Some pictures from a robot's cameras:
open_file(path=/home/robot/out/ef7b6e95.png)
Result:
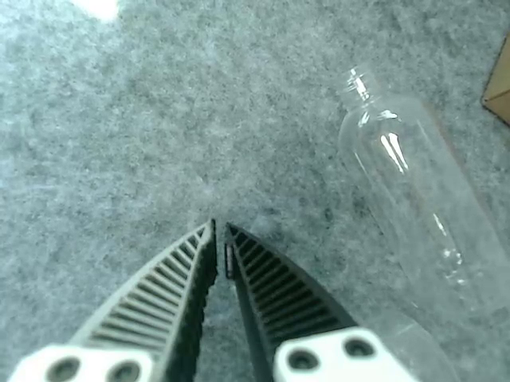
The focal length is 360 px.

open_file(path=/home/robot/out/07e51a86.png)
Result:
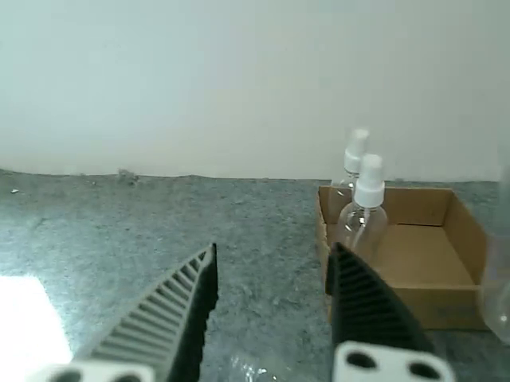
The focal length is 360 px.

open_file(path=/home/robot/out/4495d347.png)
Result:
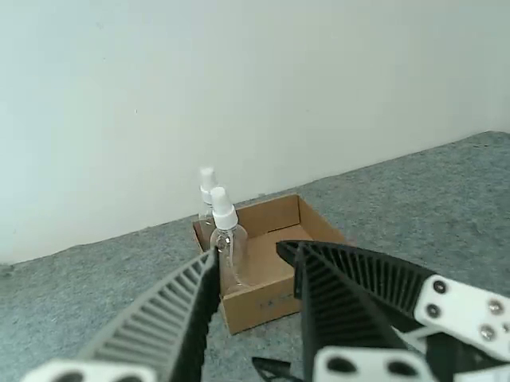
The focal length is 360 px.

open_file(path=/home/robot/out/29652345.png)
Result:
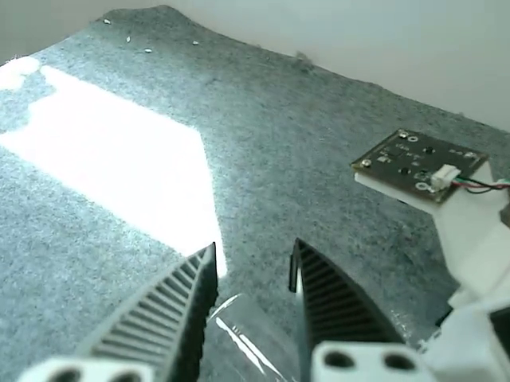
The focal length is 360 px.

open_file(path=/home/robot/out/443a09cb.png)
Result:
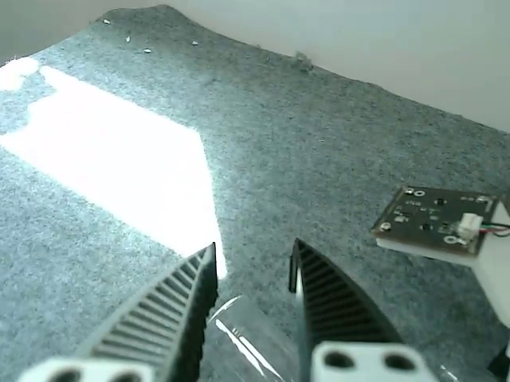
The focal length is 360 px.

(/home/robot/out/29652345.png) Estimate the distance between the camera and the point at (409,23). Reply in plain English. The distance from the camera to the point at (409,23) is 47.2 centimetres.
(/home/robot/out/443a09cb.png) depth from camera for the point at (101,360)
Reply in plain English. The depth of the point at (101,360) is 7.7 centimetres.
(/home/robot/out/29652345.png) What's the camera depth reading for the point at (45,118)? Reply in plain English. Seen from the camera, the point at (45,118) lies at a depth of 39.7 centimetres.
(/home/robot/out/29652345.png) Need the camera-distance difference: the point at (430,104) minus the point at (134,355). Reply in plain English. The point at (430,104) is more remote from the camera than the point at (134,355) by 42.7 centimetres.
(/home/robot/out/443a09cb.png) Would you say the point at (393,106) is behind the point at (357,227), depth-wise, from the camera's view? Yep
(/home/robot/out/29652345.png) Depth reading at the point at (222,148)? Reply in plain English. The point at (222,148) sits 37.9 centimetres from the camera.
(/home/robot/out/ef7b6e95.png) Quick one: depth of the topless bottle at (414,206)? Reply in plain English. Looking through the camera, the topless bottle at (414,206) is about 16.6 centimetres away.
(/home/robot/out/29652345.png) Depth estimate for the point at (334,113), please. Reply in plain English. The distance between the lens and the point at (334,113) is 43.8 centimetres.
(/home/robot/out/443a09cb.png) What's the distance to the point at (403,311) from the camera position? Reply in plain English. Measured from the camera, the point at (403,311) is 25.7 centimetres away.
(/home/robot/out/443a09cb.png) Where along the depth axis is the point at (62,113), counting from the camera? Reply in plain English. Along the camera's viewing axis, the point at (62,113) is 40.3 centimetres out.
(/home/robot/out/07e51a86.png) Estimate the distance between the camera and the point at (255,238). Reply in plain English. The camera is separated from the point at (255,238) by 48.1 centimetres.
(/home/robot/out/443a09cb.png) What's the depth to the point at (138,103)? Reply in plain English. The point at (138,103) has a depth from the camera of 41.4 centimetres.
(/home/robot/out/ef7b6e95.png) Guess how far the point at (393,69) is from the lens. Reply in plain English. Judging by eye, the point at (393,69) is 17.4 centimetres from the camera.
